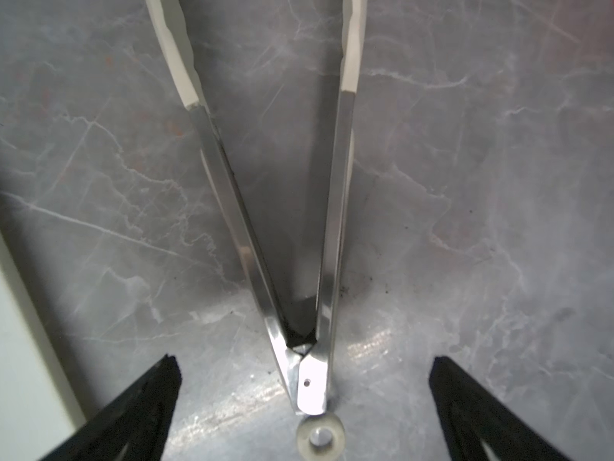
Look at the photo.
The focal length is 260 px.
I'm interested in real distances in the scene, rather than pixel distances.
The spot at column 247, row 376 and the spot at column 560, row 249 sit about 18cm from each other.
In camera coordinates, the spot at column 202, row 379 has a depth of 14cm.
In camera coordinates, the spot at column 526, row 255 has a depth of 14cm.
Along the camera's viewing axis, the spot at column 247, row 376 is 14cm out.
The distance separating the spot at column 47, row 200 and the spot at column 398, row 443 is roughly 22cm.
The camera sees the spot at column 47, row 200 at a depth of 13cm.
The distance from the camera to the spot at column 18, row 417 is 13cm.
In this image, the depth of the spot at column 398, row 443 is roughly 15cm.
